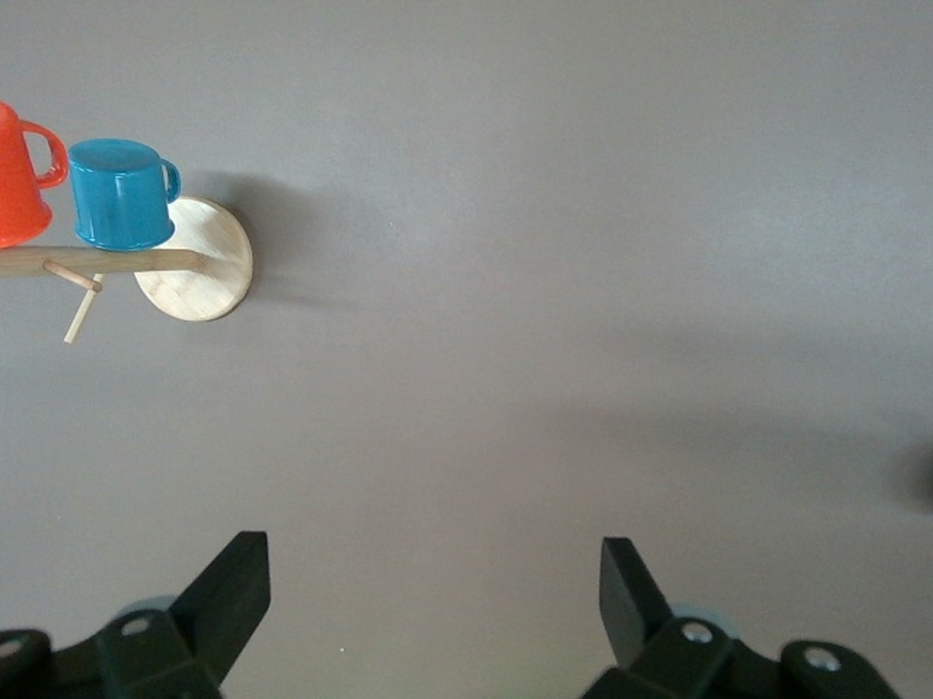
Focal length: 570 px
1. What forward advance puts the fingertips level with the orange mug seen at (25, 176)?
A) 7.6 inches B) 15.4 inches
A
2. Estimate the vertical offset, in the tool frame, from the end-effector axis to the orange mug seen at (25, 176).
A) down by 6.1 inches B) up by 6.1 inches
B
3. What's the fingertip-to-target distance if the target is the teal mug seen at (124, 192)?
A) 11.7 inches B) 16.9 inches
B
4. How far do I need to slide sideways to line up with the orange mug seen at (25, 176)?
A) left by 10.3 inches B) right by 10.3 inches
A
